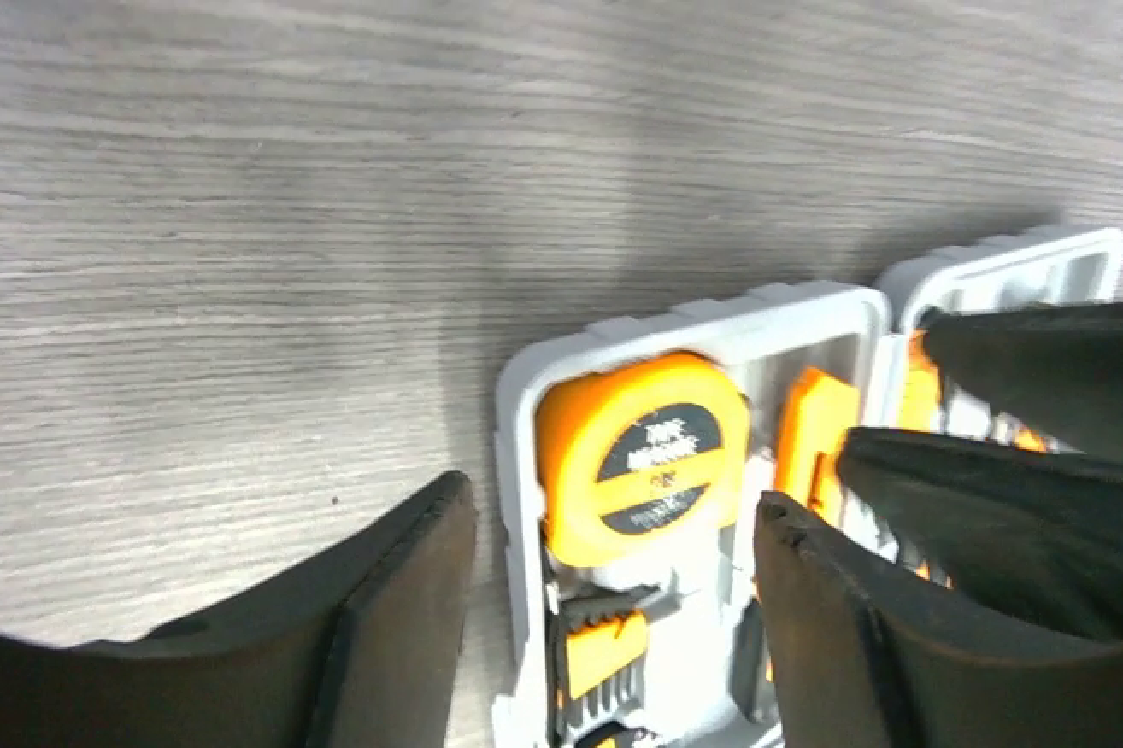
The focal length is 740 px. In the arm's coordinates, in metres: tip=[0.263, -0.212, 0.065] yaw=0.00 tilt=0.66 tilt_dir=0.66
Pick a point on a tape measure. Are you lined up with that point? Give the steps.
Tape measure: pixel (641, 436)
Where the gripper would land, going straight down: (541, 433)
Gap right in the image ≈ 0.024 m
Gap up in the image ≈ -0.005 m
Image right, in the arm's axes = (cos(yaw), sin(yaw)) = (cos(0.00), sin(0.00)) = (1.000, 0.000)
Image up, in the arm's axes = (-sin(yaw), cos(yaw)) = (0.000, 1.000)
Move = gap right × image right + gap up × image up = 0.024 × (1.000, 0.000) + (-0.005) × (0.000, 1.000) = (0.024, -0.005) m
New position = tip + move = (0.263, -0.212) + (0.024, -0.005) = (0.287, -0.217) m
Length of the move = √(0.024² + (-0.005)²) = 0.025 m
Lined up (within 0.02 m)? 0.025 ≥ 0.02, so no
